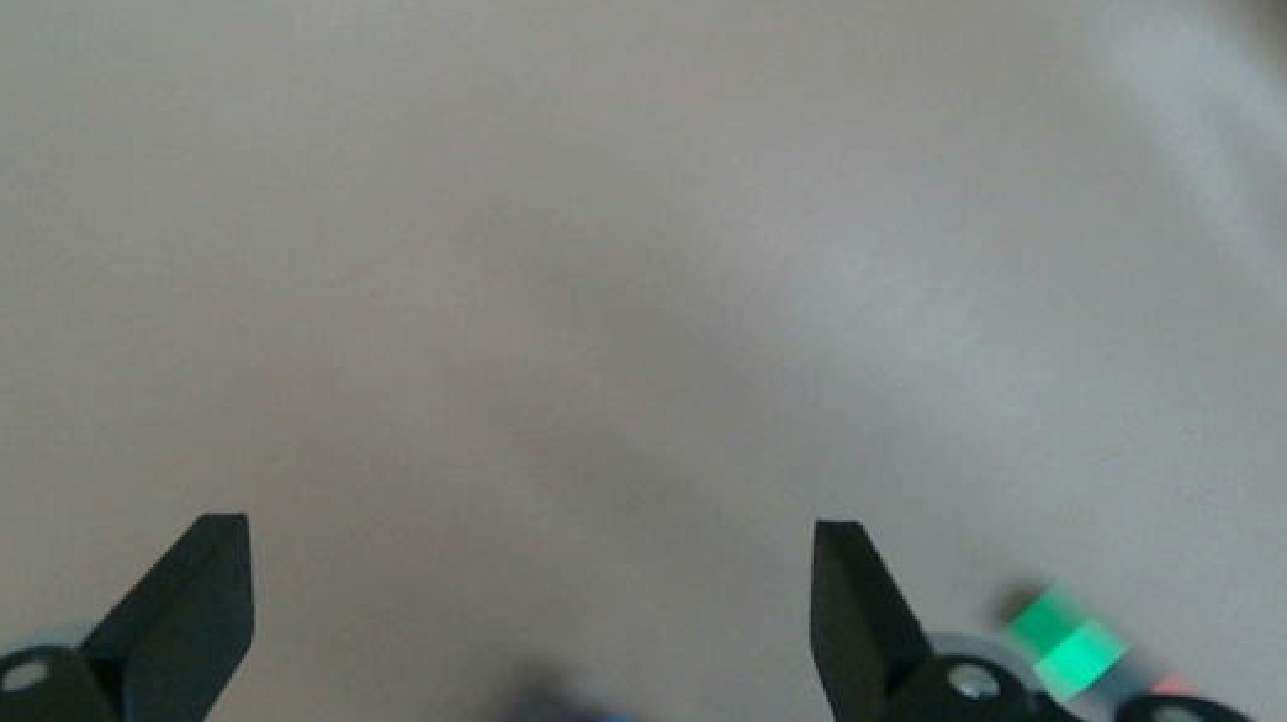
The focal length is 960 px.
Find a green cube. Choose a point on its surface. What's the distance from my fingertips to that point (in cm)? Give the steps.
Where the fingertips would meet: pixel (534, 581), depth ≈ 16.4 cm
Green cube: pixel (1068, 644), depth ≈ 55.4 cm
Ahead = object depth − fingertip depth = 55.4 − 16.4 = 39.0 cm
Right of the fingertips ≈ 28.8 cm
Down from the fingertips ≈ 18.6 cm
Straight-line distance = √(ahead² + right² + down²) = √(39.0² + 28.8² + 18.6²) = 51.9 cm
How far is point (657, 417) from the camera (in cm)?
51.4
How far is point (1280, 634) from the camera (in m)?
0.574
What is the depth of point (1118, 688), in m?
0.565
